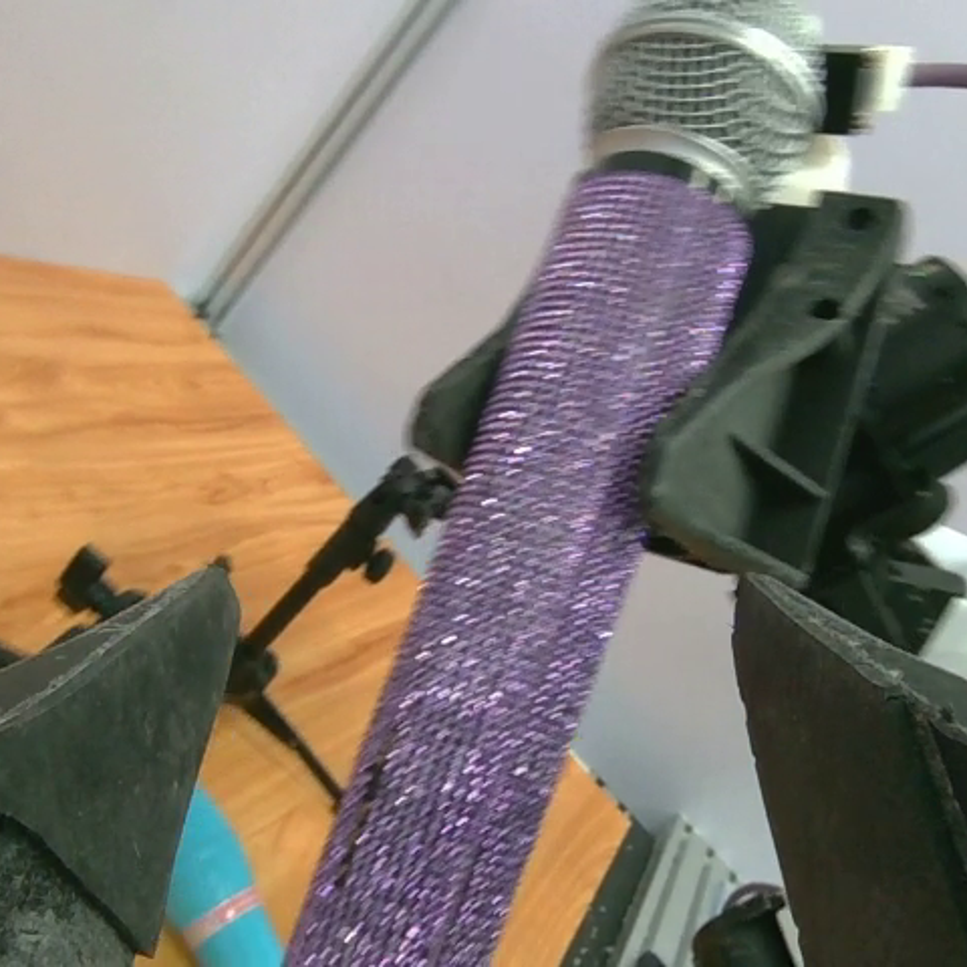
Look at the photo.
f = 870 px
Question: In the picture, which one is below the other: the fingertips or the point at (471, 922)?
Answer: The point at (471, 922)

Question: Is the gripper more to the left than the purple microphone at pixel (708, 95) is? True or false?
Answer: True

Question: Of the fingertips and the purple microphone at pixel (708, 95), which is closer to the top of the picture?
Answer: The purple microphone at pixel (708, 95)

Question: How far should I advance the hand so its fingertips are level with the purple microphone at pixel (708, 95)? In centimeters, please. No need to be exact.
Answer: 10 cm

